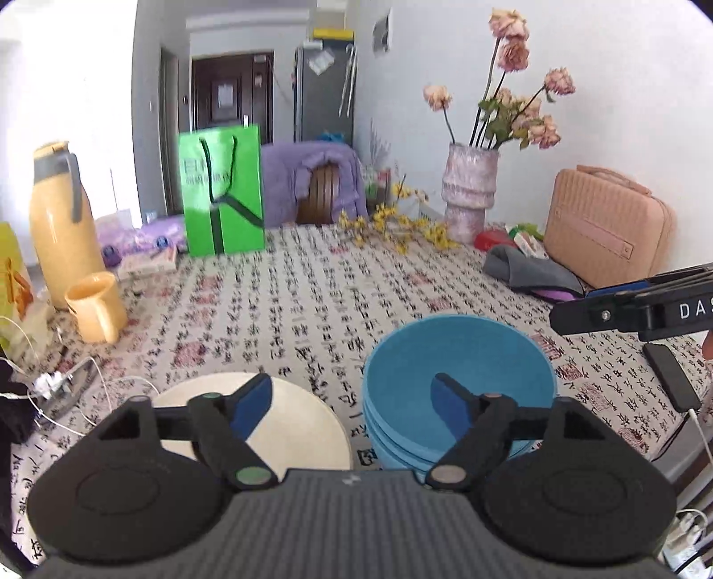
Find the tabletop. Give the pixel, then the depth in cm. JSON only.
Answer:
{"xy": [312, 285], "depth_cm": 56.9}

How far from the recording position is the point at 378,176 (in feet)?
7.297

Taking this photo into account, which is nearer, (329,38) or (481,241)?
(481,241)

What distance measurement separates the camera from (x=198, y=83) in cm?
364.0

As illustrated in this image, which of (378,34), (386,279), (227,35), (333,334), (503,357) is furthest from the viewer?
(227,35)

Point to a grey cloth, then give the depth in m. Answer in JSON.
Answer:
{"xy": [526, 270], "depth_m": 0.552}

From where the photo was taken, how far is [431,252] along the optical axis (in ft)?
2.361

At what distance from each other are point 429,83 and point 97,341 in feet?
5.955

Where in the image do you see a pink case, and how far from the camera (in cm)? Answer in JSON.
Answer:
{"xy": [611, 227], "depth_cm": 50.6}

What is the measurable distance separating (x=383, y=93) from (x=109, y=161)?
2290 mm

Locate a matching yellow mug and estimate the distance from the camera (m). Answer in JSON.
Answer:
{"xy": [96, 307], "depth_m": 0.360}

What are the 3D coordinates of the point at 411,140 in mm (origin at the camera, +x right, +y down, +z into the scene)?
(349, -932, 1804)

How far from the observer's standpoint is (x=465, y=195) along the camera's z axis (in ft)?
2.353

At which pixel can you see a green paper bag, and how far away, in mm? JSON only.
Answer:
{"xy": [223, 192], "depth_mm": 622}

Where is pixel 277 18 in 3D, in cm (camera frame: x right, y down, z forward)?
(-100.5, -371.5, 320.2)

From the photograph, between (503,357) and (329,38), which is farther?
(329,38)

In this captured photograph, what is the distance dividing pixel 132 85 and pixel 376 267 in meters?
2.783

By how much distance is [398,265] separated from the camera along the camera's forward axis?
0.650 metres

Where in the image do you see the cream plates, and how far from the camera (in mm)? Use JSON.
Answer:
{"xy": [308, 428], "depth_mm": 290}

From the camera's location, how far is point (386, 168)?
2.221 m

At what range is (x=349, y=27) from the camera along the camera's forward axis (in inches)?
102.37

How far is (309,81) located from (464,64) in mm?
1978

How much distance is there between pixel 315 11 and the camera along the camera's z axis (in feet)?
8.956
